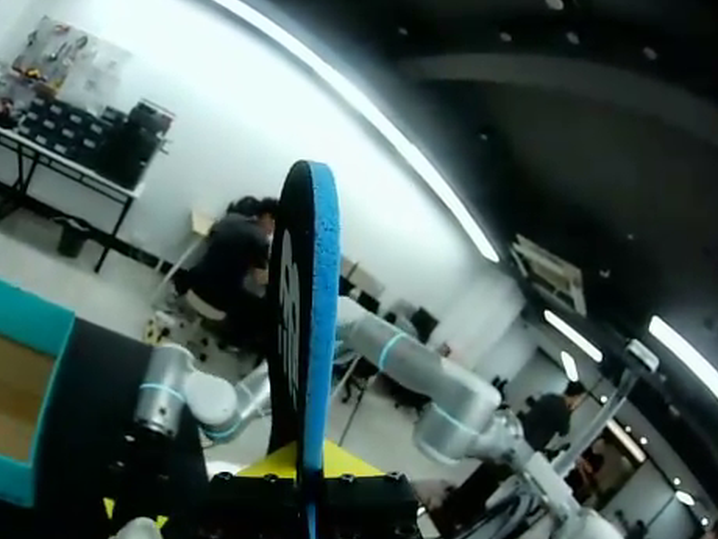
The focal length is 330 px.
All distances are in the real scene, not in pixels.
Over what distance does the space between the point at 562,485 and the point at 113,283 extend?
10.203 ft

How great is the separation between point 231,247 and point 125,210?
1.24 meters

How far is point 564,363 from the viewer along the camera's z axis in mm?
5973

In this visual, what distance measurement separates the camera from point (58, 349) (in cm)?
50.5

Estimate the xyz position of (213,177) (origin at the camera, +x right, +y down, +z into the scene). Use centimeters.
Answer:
(-132.0, -90.1, 278.6)

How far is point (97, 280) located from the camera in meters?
2.06

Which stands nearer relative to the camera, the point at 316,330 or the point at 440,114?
the point at 316,330

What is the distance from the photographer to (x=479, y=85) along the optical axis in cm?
266.8

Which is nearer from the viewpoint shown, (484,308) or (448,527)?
(448,527)

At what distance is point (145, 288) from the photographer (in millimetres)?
2524

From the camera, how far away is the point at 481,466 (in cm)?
112.0

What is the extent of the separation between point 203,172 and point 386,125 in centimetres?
176.1

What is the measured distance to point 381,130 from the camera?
311.7 centimetres

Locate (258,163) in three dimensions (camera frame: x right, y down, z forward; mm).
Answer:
(-923, -1040, 2943)

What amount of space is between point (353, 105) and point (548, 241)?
258.8 cm

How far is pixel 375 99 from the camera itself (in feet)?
9.00

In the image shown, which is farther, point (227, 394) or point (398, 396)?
point (398, 396)
